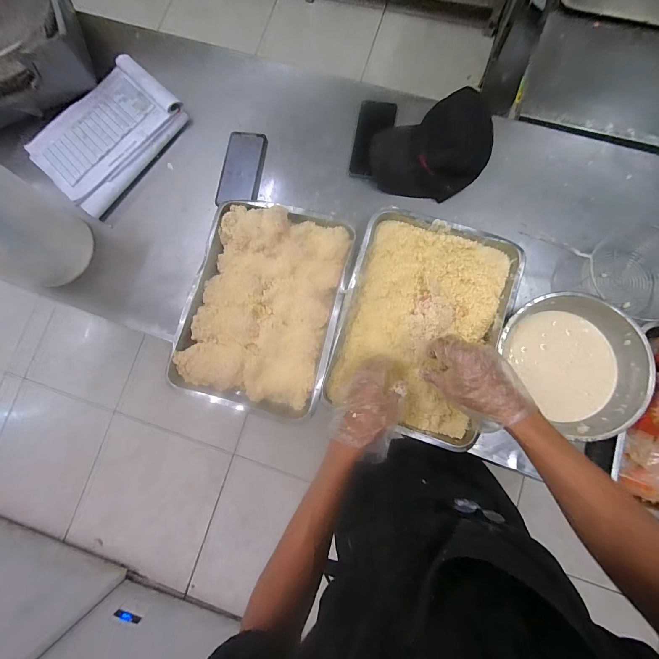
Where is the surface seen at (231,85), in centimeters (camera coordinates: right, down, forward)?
(-23.6, -58.6, 75.8)

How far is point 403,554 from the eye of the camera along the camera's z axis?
0.44 meters

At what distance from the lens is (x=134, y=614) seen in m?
1.20

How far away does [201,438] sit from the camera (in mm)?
1471

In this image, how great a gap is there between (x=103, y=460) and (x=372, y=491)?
1621 millimetres

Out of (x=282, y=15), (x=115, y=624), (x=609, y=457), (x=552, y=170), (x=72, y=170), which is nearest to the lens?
(x=609, y=457)

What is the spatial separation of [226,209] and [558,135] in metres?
0.67

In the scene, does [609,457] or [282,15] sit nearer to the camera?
[609,457]

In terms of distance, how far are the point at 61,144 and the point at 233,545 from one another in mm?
1555

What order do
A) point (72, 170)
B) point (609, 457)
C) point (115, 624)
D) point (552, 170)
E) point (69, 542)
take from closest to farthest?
1. point (609, 457)
2. point (552, 170)
3. point (72, 170)
4. point (115, 624)
5. point (69, 542)

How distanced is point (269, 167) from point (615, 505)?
766 millimetres

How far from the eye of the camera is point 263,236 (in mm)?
589

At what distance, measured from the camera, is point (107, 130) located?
27.50 inches

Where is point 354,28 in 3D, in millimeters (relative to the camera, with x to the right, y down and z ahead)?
(138, -1688, 1769)

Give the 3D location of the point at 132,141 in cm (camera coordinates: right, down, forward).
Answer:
(-42.6, -40.7, 68.1)

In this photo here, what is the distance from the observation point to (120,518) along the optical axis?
154.3cm

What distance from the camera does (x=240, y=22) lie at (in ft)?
5.41

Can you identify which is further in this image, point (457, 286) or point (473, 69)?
point (473, 69)

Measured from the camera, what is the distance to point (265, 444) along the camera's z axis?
1.39m

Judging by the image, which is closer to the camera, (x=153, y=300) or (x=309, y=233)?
(x=309, y=233)

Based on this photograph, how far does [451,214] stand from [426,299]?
0.629ft

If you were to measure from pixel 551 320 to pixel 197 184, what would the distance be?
0.75m

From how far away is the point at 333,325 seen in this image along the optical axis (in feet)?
1.81
